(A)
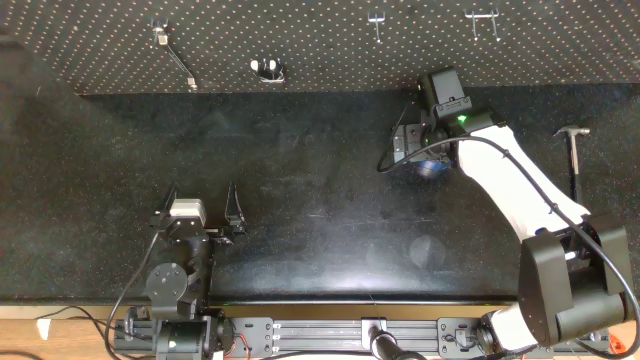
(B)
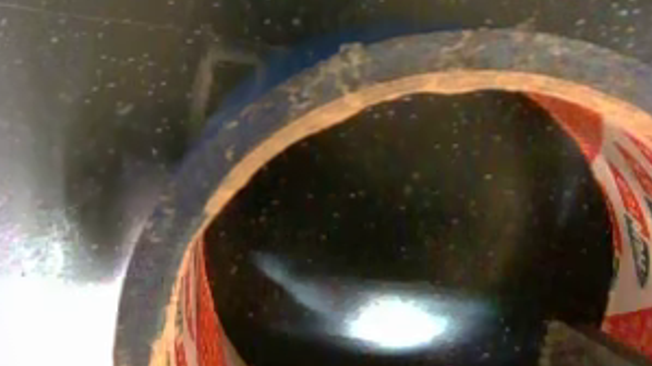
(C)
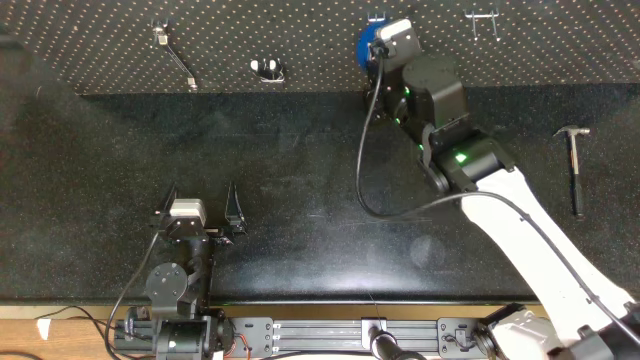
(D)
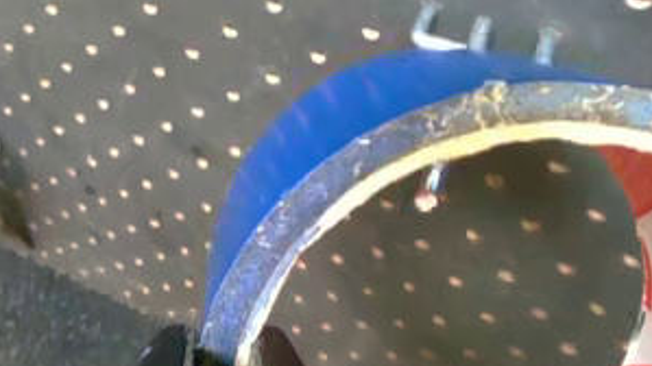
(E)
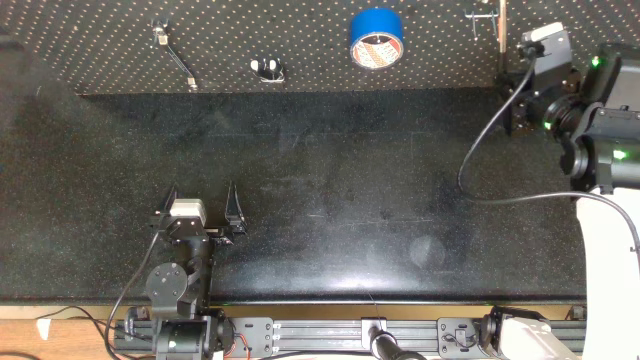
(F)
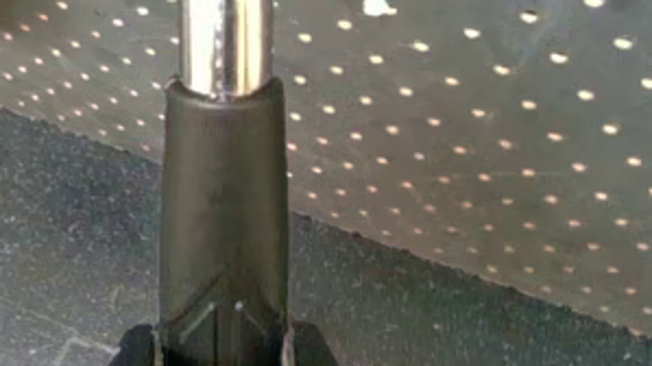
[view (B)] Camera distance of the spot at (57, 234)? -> 13.9 centimeters
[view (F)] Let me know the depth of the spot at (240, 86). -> 7.5 centimeters
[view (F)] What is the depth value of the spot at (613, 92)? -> 22.6 centimeters
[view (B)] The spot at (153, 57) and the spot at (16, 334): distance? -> 6.5 centimeters
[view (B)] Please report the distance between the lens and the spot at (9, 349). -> 14.5 centimeters
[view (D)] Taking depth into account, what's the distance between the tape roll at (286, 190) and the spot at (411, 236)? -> 15.6 centimeters
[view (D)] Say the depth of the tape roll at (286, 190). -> 8.0 centimeters
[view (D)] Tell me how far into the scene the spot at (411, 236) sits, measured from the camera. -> 23.2 centimeters
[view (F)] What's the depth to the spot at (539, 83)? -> 23.3 centimeters
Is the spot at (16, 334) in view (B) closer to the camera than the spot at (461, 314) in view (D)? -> yes
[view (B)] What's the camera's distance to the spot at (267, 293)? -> 14.3 centimeters
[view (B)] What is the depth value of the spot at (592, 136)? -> 13.0 centimeters
